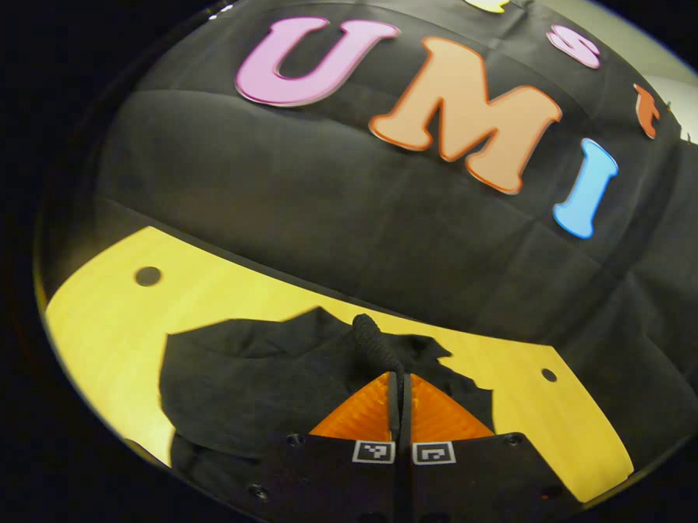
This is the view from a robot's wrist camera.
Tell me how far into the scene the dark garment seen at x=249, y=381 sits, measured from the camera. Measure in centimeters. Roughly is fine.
25 cm
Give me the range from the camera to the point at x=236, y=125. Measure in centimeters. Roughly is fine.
38 cm
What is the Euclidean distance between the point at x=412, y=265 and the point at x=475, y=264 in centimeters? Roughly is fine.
15 cm
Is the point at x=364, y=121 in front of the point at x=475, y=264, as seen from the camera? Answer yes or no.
Yes
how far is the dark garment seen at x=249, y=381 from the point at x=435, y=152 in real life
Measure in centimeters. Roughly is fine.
50 cm
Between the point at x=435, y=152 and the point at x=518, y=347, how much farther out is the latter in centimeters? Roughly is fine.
9 cm
